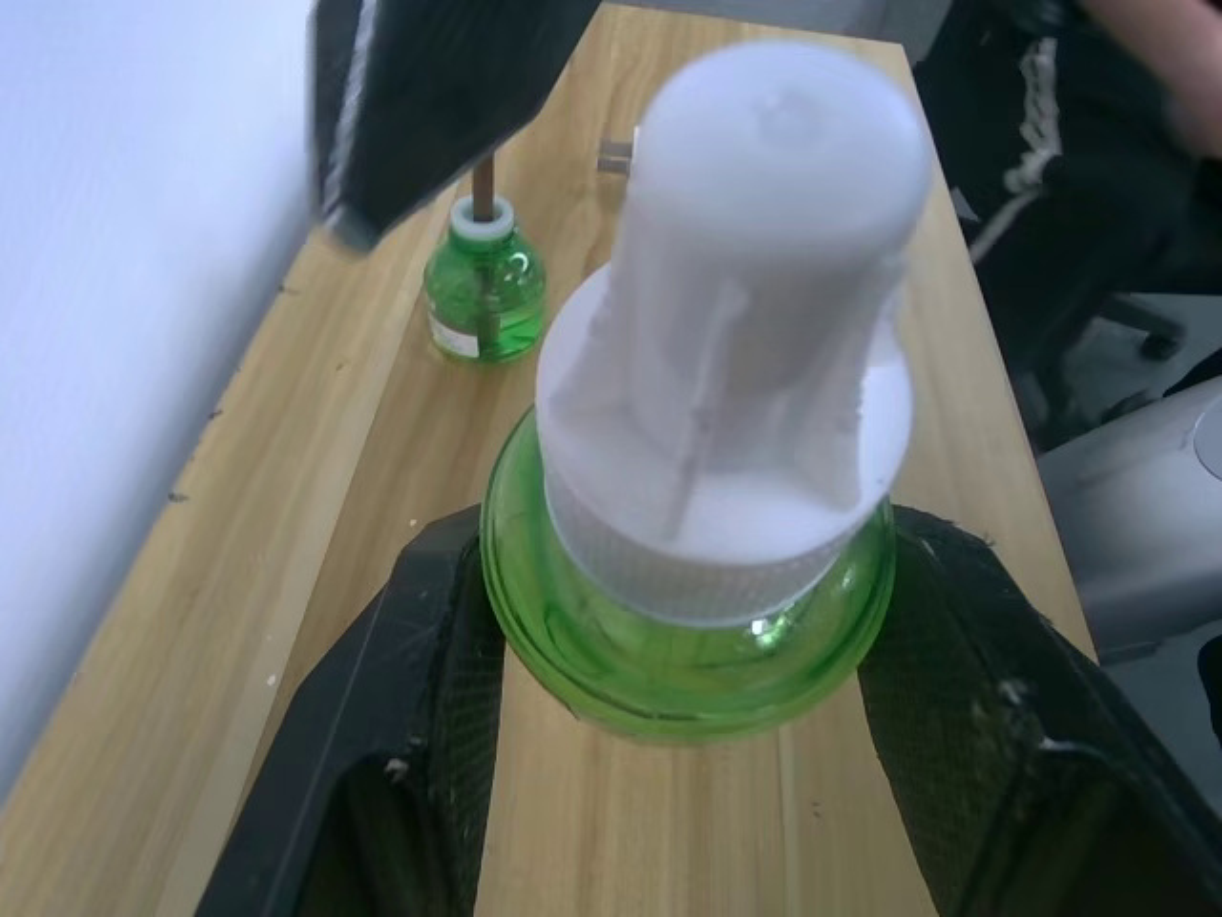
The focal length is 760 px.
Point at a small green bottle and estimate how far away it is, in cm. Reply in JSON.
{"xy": [485, 277], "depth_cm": 25.1}
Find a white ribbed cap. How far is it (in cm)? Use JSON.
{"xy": [663, 501], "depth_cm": 5.7}
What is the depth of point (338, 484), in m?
0.265
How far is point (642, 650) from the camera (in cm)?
6.9
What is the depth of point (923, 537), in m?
0.076
